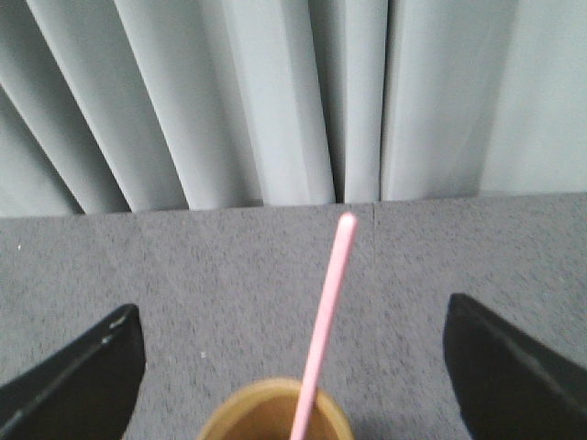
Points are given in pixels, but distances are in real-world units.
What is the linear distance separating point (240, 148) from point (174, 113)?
0.094m

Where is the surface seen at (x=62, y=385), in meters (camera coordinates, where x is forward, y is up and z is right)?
(0.077, -0.030, -0.038)

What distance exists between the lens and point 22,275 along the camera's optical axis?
527 mm

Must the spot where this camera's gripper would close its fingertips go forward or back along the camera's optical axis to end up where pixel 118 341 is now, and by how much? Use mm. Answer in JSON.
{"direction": "back", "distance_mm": 19}

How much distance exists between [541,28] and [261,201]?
0.353 meters

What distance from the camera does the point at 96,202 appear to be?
59.5cm

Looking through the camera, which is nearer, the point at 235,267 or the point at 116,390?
the point at 116,390

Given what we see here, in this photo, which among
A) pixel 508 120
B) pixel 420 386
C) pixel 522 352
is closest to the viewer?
pixel 522 352

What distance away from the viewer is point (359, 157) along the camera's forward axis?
49.0cm

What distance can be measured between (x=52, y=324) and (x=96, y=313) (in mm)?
46

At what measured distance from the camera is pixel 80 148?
0.555 meters

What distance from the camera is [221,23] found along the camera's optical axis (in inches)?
17.16

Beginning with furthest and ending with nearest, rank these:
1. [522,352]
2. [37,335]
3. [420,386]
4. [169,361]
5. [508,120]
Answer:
[508,120] > [37,335] > [169,361] > [420,386] > [522,352]

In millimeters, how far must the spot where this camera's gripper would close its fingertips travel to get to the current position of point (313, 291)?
328

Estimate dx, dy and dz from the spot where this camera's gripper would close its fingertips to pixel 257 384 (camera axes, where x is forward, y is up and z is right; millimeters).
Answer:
(122, -60, -21)

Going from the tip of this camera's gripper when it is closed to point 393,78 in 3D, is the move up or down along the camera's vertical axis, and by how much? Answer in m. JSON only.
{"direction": "up", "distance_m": 0.158}

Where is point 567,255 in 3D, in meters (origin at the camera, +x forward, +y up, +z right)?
(0.425, -0.043, 0.258)

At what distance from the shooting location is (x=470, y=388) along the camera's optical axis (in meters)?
0.101

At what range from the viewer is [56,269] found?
1.726 feet

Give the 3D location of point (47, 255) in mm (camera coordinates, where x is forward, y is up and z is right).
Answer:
(548, -55, -293)

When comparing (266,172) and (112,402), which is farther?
(266,172)

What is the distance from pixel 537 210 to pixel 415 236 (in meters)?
0.130

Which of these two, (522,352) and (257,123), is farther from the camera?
(257,123)

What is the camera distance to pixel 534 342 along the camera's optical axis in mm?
88

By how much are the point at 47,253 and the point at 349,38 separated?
429 mm

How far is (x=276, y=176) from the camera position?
0.535 m

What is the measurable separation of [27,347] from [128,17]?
1.082ft
